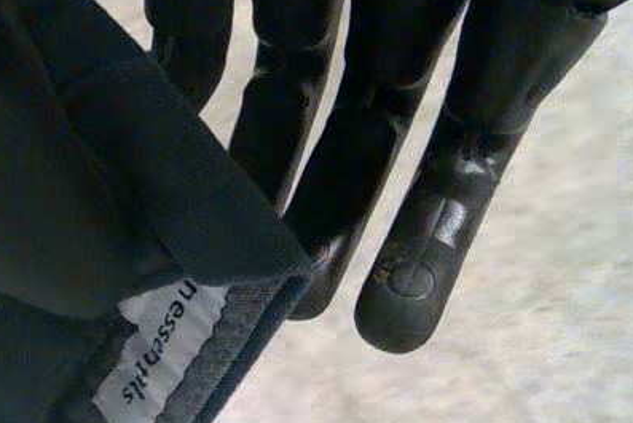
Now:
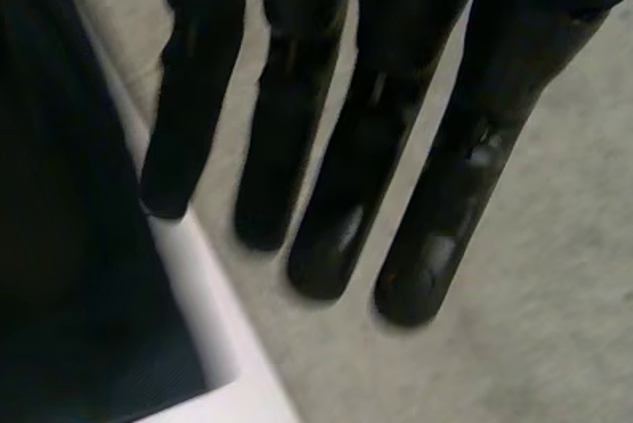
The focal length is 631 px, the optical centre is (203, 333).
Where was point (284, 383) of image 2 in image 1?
out of view
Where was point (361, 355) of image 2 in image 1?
out of view
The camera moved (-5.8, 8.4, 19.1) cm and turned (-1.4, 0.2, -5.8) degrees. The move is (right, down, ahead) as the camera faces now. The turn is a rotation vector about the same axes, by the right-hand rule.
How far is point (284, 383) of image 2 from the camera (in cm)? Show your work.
Match in image 1: out of view, so can't triangulate
Estimated depth ≈ 54.5 cm
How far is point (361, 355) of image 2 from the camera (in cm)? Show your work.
Match in image 1: out of view, so can't triangulate
Estimated depth ≈ 51.9 cm
